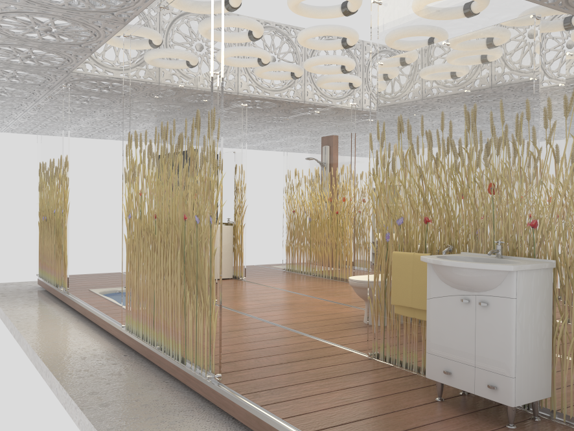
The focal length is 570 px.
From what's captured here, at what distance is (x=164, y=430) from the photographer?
10.6ft

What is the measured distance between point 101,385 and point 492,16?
136 inches

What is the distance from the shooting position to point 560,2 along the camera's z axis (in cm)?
295

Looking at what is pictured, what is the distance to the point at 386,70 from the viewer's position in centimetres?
403

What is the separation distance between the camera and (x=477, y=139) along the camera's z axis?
338 centimetres

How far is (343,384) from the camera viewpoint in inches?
141

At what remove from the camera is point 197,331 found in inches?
145

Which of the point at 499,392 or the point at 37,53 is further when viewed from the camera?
the point at 37,53

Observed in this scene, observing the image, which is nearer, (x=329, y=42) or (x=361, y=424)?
(x=361, y=424)

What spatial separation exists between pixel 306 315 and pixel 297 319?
20 cm

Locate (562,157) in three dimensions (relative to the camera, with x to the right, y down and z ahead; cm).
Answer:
(140, -29, 294)

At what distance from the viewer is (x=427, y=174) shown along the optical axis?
146 inches

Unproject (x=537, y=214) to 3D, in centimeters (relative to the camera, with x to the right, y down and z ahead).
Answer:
(132, -1, 306)

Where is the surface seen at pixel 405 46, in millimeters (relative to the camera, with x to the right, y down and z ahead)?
(798, -1136, 3867)

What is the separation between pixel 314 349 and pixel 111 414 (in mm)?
1610

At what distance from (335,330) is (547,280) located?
7.98 ft

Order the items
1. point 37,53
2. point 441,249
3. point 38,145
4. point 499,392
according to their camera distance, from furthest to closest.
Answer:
point 38,145 → point 37,53 → point 441,249 → point 499,392

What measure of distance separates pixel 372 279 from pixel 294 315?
5.91ft

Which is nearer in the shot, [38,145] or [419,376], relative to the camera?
[419,376]

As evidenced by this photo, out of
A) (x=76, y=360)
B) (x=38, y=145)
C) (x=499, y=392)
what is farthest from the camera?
(x=38, y=145)

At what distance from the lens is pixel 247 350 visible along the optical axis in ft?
14.4

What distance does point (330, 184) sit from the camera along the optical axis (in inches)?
342

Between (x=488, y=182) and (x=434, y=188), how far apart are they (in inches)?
16.0
